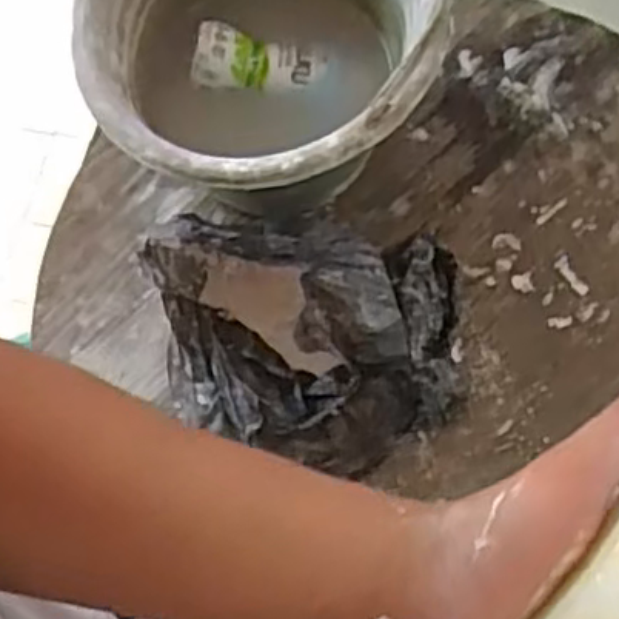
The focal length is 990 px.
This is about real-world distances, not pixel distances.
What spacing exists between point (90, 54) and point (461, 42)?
33.7cm

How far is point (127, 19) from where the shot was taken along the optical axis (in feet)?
2.316

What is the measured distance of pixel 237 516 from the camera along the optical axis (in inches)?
13.99

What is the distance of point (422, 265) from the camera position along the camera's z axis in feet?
2.417

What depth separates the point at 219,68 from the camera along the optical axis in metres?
0.744

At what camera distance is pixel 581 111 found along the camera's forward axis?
82.7 cm

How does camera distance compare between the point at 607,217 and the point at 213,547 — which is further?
the point at 607,217

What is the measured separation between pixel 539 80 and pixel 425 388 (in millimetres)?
309

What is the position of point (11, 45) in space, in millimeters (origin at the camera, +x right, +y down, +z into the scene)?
(-546, -483, 1858)

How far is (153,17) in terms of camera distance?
0.770m

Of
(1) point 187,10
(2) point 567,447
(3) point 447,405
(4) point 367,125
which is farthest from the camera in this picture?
(1) point 187,10

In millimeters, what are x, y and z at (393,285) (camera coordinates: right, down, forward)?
(62, -17, 724)

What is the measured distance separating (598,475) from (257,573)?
12.4 cm

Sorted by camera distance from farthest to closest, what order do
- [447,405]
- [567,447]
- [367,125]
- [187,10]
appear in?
[187,10] → [447,405] → [367,125] → [567,447]

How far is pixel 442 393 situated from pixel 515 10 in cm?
36.7

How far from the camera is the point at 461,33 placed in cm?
85.5

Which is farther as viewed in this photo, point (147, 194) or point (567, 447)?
point (147, 194)

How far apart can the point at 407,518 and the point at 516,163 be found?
1.688ft

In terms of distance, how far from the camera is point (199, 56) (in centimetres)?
74.1

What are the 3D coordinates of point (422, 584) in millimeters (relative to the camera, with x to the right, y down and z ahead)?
(39, 95, 337)

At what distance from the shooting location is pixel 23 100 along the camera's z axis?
1.816 meters

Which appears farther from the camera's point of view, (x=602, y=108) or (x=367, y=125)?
(x=602, y=108)

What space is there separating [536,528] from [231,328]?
395 mm
